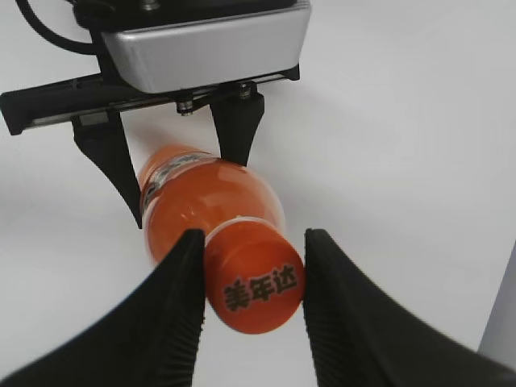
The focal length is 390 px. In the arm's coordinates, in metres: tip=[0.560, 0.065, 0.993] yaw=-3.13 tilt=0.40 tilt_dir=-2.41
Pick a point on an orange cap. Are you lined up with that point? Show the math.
Orange cap: at (255, 270)
Spot straight below the gripper: (256, 261)
Gap right in the image ≈ -0.004 m
Gap up in the image ≈ 0.001 m
Image right, in the arm's axes = (cos(yaw), sin(yaw)) = (cos(-3.13), sin(-3.13)) = (-1.000, -0.012)
Image up, in the arm's axes = (-sin(yaw), cos(yaw)) = (0.012, -1.000)
Move = gap right · image right + gap up · image up = -0.004 · (-1.000, -0.012) + 0.001 · (0.012, -1.000) = (0.004, -0.001) m
Goal = tip + move = (0.560, 0.065) + (0.004, -0.001) = (0.564, 0.064) m
Distance to move = √(0.004² + (-0.001)²) = 0.004 m
Lined up (within 0.02 m)? 0.004 < 0.02, so yes
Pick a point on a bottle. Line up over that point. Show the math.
Bottle: at (192, 189)
Spot straight below the gripper: (256, 261)
Gap right in the image ≈ -0.012 m
Gap up in the image ≈ 0.015 m
Image right, in the arm's axes = (cos(yaw), sin(yaw)) = (cos(-3.13), sin(-3.13)) = (-1.000, -0.012)
Image up, in the arm's axes = (-sin(yaw), cos(yaw)) = (0.012, -1.000)
Move = gap right · image right + gap up · image up = -0.012 · (-1.000, -0.012) + 0.015 · (0.012, -1.000) = (0.012, -0.015) m
Goal = tip + move = (0.560, 0.065) + (0.012, -0.015) = (0.572, 0.050) m
Distance to move = √(0.012² + (-0.015)²) = 0.019 m
Already lined up (within 0.02 m)? 0.019 < 0.02, so yes
